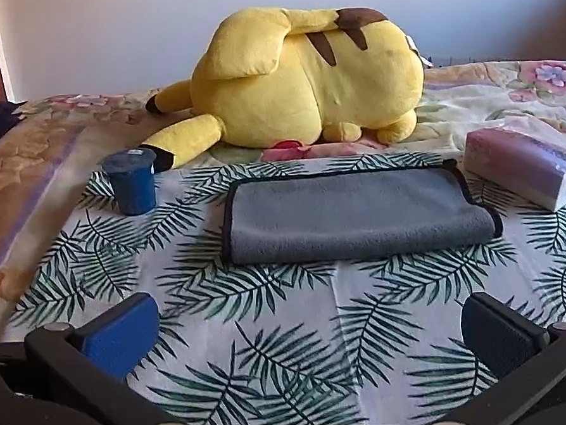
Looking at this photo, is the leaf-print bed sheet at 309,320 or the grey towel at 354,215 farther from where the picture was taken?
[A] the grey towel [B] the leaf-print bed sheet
[A] the grey towel

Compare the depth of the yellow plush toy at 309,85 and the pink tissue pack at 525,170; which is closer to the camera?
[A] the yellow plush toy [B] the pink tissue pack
[B] the pink tissue pack

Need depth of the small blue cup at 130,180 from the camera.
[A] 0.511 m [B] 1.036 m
[A] 0.511 m

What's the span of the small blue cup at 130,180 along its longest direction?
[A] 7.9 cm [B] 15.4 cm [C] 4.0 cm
[A] 7.9 cm

